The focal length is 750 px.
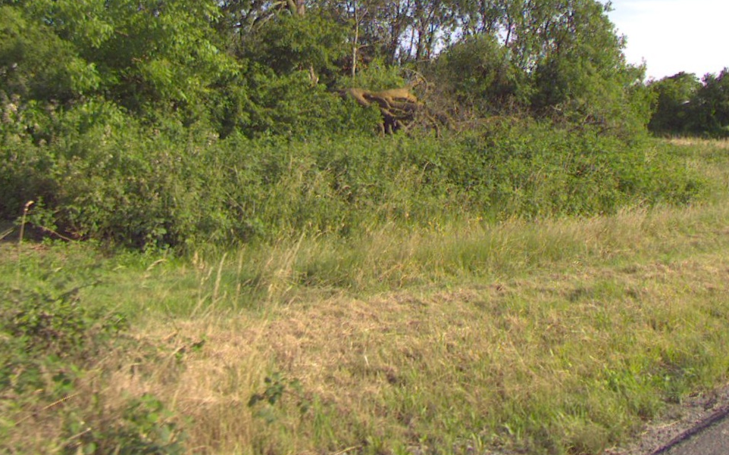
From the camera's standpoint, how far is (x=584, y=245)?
1125 centimetres

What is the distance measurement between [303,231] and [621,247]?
15.6 ft

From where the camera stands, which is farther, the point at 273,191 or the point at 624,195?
the point at 624,195

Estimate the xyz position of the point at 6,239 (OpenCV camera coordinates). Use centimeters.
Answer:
(-500, 18, 1019)

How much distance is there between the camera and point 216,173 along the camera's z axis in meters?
10.6

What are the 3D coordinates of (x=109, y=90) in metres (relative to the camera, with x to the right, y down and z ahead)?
(-5.15, -2.65, 14.65)

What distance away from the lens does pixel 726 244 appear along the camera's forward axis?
38.3 ft

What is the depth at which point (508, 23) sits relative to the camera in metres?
32.8

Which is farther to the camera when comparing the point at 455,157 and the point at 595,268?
the point at 455,157

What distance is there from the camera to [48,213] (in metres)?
9.65

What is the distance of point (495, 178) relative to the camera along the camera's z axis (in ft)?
45.7

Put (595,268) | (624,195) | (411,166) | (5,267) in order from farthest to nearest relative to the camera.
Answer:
(624,195)
(411,166)
(595,268)
(5,267)

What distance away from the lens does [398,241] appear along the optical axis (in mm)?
9952

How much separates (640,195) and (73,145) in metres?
11.4

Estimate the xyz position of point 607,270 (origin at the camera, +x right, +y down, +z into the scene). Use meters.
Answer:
(2.97, 0.48, 9.70)

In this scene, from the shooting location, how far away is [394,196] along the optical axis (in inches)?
480

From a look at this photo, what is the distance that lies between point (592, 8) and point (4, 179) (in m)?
27.2

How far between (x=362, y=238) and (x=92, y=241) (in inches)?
143

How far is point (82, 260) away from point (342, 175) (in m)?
4.69

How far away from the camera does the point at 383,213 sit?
11.9 metres

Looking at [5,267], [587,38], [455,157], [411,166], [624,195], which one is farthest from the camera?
[587,38]

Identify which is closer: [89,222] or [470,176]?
[89,222]

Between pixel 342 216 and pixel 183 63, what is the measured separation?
5952mm
